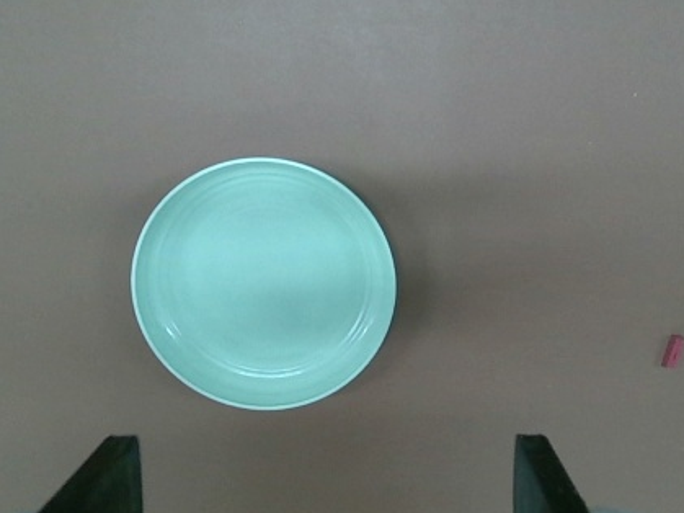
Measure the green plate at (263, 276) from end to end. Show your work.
Physical span ≈ 19.7 cm
Edge pixels: (133, 284), (394, 284)
Apparent span = 394 - 133 = 261 px
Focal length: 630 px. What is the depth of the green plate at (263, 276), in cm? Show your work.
Distance from the camera = focal length · physical span / apparent span = 630 · 19.7 / 261 = 47.6 cm
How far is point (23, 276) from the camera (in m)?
0.493
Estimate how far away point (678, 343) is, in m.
0.517
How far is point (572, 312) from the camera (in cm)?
51.3
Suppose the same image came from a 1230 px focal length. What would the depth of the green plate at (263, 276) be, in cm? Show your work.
Distance from the camera = focal length · physical span / apparent span = 1230 · 19.7 / 261 = 92.8 cm
